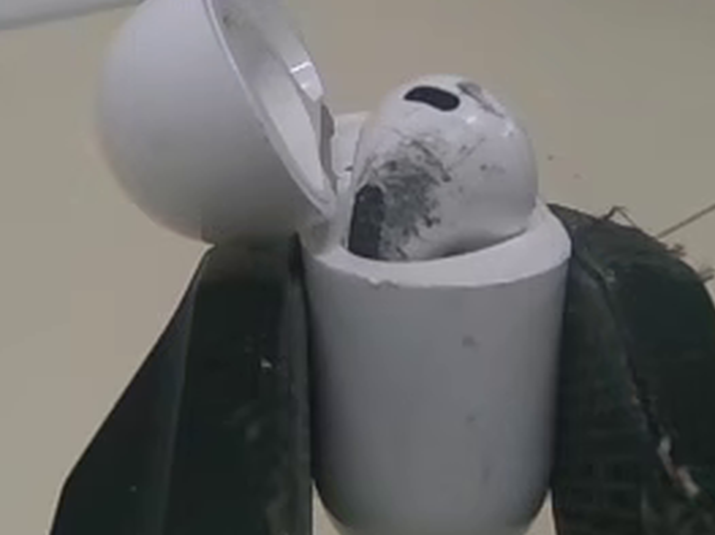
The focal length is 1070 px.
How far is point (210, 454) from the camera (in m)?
0.063
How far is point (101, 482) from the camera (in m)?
0.065
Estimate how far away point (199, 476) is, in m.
0.063
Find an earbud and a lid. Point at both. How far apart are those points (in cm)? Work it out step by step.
Earbud: pixel (444, 175), depth: about 7.8 cm
Lid: pixel (213, 118), depth: about 7.7 cm
Difference across the image: about 1.7 cm
Depth difference = 7.8 - 7.7 = 0.1 cm
Total distance = sqrt(difference across the image^2 + depth difference^2) = sqrt(1.7^2 + 0.1^2) = 1.7 cm
